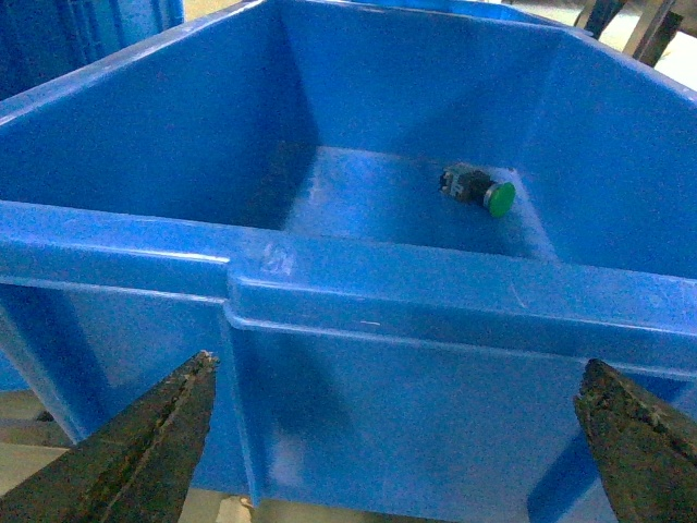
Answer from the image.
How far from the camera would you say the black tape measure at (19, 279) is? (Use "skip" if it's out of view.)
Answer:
skip
What is the depth value of the crate at (359, 294)? (Use "skip" if it's out of view.)
Answer:
100 mm, roughly.
What distance is there between point (282, 312) and point (468, 355)?
Answer:
Close to 57 mm.
Depth of point (386, 318) from the viewer?
Answer:
Somewhere near 102 mm.
